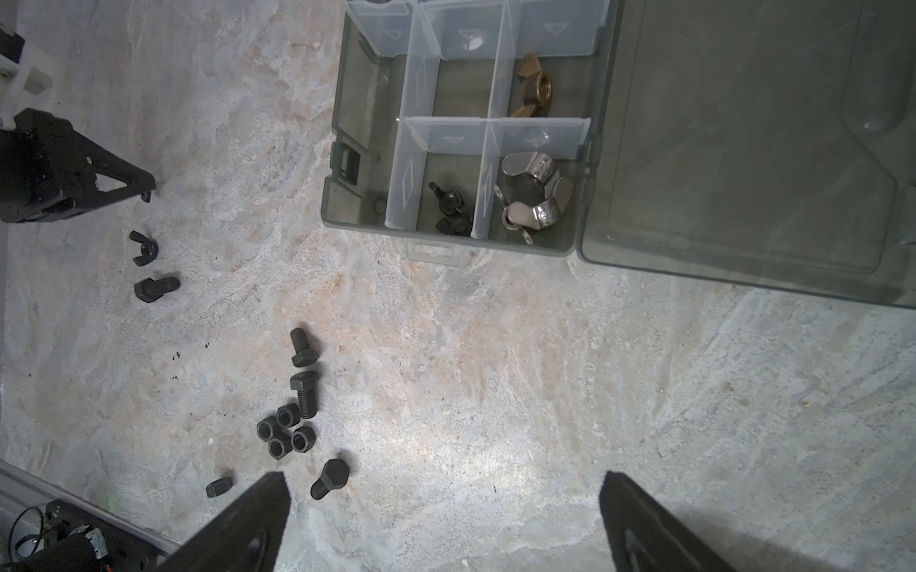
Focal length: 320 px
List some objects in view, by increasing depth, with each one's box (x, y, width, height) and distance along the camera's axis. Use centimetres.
- gray plastic organizer box: [322, 0, 594, 307]; 21.9 cm
- brass wing nut: [512, 53, 40, 64]; 23.7 cm
- black hex bolt: [311, 459, 39, 41]; 30.6 cm
- black hex bolt: [290, 371, 28, 48]; 30.8 cm
- black hex bolt: [291, 328, 27, 40]; 31.0 cm
- black hex nut: [291, 425, 25, 28]; 32.2 cm
- black hex nut: [257, 415, 25, 27]; 33.4 cm
- black hex nut: [276, 403, 25, 26]; 33.6 cm
- black hex nut: [268, 433, 25, 27]; 34.2 cm
- black hex nut: [206, 476, 27, 22]; 35.2 cm
- black hex bolt: [134, 276, 46, 27]; 37.2 cm

